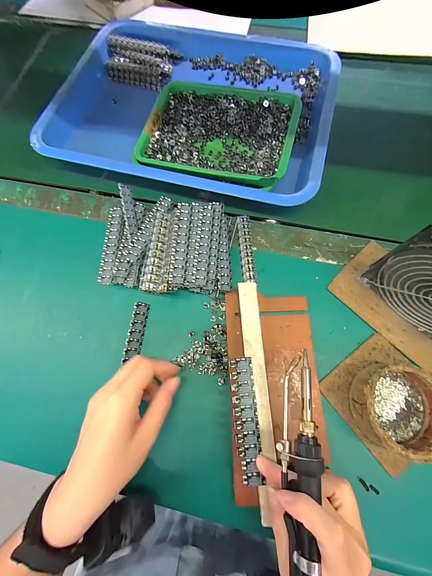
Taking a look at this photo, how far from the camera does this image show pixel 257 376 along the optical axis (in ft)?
0.791

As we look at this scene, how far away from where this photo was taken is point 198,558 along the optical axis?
238mm

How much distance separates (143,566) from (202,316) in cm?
24.7

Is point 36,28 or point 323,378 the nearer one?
point 323,378

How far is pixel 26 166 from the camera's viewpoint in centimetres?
39.4

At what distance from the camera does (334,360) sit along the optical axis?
28.1cm

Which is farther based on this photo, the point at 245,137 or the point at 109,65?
the point at 109,65

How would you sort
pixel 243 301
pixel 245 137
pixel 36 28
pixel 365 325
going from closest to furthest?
pixel 243 301, pixel 365 325, pixel 245 137, pixel 36 28

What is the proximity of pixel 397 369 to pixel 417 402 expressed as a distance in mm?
64

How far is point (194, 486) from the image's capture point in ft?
0.819

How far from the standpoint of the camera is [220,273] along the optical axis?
0.291m

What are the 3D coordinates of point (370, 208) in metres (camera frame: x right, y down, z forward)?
(0.230, -0.118, 0.354)

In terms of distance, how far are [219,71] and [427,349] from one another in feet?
1.833

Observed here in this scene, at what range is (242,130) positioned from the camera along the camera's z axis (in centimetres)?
35.5

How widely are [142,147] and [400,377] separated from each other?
0.446 m

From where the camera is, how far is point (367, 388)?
234mm

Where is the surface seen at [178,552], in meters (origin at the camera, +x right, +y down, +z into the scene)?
(-0.038, 0.269, 0.243)

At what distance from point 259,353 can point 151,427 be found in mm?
121

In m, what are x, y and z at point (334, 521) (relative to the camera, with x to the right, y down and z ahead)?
(0.078, 0.154, 0.157)

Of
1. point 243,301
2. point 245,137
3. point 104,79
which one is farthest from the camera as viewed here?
point 104,79

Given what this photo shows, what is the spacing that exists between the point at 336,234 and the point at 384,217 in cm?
8.3

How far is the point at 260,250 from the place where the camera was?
1.075ft

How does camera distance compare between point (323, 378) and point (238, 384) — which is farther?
point (323, 378)
